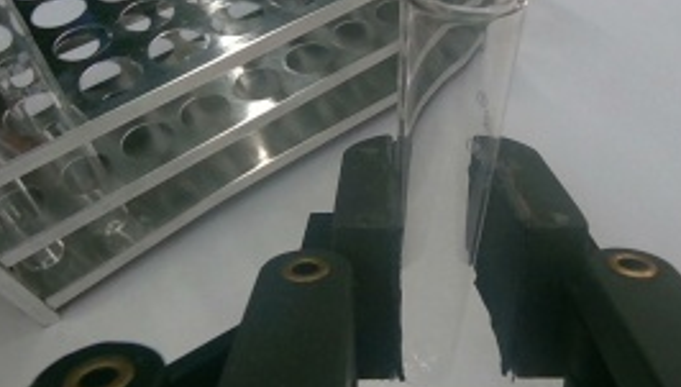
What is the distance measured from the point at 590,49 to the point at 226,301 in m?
0.216

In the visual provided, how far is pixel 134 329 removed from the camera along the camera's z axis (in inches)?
8.25

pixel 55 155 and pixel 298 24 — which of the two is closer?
pixel 55 155

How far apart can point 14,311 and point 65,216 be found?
57 mm

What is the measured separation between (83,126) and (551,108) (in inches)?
7.66

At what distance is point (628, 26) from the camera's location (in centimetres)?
28.4

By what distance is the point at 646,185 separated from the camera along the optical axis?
0.725ft

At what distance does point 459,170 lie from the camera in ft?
0.224

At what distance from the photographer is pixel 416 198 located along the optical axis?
0.236 feet

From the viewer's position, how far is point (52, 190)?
0.636ft

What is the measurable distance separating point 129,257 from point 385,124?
122 millimetres

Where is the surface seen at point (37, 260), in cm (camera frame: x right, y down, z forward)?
(-10.3, 2.3, 20.1)

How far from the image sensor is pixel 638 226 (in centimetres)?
21.0

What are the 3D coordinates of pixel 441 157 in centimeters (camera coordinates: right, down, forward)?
(1.3, -0.4, 6.8)

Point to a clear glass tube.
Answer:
(449, 139)

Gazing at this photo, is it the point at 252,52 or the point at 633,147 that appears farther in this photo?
the point at 633,147

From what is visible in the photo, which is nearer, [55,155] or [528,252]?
[528,252]

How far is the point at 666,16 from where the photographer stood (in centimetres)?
28.7
